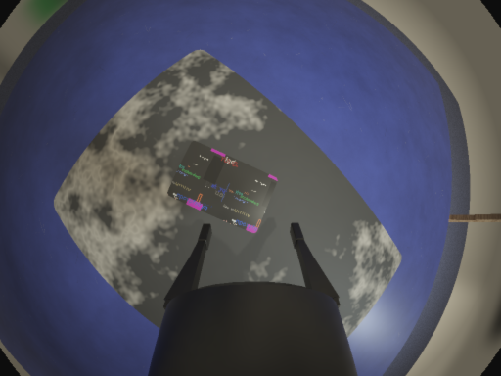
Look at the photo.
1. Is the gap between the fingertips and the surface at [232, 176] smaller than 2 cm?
no
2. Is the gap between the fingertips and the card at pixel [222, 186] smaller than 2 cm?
no
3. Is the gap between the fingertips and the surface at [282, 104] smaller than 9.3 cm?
no
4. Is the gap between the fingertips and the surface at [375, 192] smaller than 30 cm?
yes
